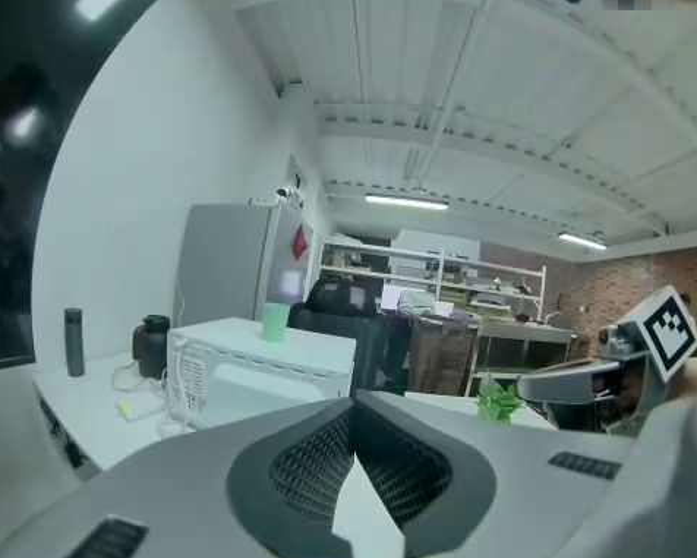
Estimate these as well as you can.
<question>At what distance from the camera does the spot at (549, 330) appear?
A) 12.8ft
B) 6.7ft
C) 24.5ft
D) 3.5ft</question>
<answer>D</answer>
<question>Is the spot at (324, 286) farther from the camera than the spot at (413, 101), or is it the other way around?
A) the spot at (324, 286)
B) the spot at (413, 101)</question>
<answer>B</answer>
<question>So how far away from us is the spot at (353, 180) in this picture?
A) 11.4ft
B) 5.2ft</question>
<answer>A</answer>
